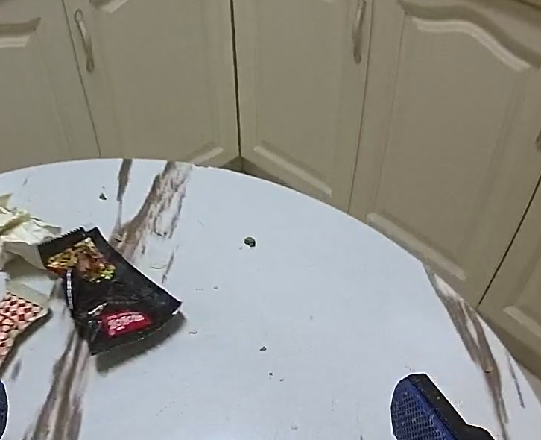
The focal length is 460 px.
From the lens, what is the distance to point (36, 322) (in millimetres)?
231

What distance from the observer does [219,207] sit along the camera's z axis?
0.301 m

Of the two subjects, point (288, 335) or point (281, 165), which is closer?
point (288, 335)

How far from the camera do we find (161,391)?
0.206 meters

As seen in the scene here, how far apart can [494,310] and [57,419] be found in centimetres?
102.7

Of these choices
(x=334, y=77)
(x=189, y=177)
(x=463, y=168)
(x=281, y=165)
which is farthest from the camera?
(x=281, y=165)

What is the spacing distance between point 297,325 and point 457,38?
717mm

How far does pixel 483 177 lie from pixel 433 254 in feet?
0.863

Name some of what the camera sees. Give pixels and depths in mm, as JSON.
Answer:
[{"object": "black wrapper", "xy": [111, 300], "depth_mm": 227}]

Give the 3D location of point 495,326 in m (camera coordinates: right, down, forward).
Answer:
(0.549, 0.241, 0.997)

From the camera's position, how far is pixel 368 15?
0.850 metres

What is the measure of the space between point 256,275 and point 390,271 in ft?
0.259

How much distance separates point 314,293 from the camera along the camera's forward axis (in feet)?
0.823

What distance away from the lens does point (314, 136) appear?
1149mm

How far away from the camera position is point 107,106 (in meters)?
0.978

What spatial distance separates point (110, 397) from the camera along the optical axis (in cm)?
20.1

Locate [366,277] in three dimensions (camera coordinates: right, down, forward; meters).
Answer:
(0.056, 0.032, 0.260)

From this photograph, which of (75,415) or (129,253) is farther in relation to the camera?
(129,253)
